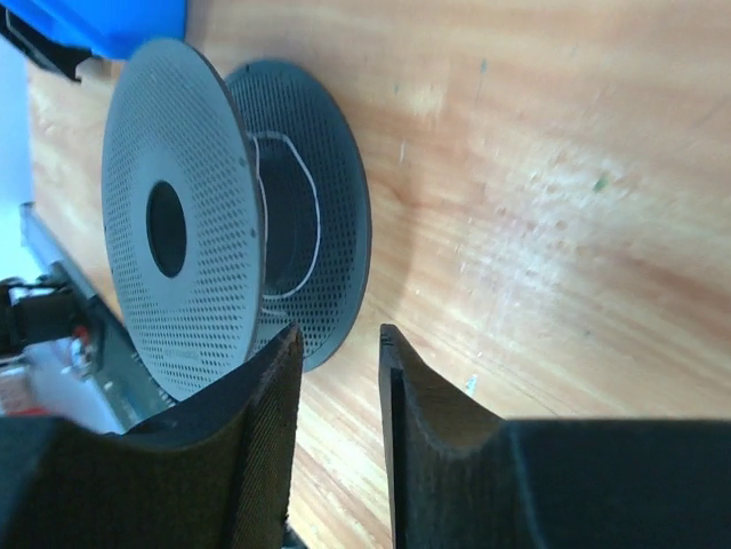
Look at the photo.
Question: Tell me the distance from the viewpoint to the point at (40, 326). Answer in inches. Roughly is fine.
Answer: About 24 inches from the camera.

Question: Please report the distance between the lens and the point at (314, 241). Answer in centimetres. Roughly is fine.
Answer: The point at (314, 241) sits about 28 centimetres away.

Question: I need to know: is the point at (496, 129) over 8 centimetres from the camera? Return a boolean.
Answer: true

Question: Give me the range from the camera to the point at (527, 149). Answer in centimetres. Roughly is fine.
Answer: Maybe 19 centimetres.

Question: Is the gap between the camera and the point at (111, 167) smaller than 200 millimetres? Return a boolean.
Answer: false

